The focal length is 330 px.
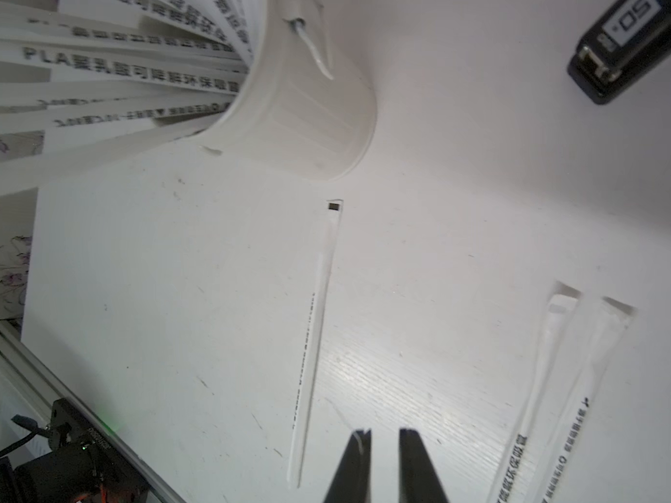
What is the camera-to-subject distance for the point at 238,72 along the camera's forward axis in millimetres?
214

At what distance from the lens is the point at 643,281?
6.32 inches

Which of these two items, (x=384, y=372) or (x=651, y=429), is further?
(x=384, y=372)

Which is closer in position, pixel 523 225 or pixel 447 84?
pixel 523 225

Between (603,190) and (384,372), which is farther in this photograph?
(384,372)

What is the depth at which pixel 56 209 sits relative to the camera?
50.3cm

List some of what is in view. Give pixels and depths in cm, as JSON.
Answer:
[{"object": "storage container", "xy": [307, 109], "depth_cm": 18.9}]

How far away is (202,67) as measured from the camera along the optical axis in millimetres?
204

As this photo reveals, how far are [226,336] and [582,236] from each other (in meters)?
0.31

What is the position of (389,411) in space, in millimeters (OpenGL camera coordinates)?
(42, -114, -242)

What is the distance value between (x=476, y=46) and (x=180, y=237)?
32.0 cm

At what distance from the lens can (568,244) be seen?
0.591 ft

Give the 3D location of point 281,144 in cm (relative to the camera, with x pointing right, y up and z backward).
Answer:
(-2.9, 5.7, -19.6)

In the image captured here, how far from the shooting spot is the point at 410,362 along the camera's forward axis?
0.765 feet

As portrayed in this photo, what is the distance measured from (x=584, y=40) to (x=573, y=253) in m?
0.11

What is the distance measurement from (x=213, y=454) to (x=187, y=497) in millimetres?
70

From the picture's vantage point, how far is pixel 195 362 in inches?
14.08

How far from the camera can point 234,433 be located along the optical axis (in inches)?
12.96
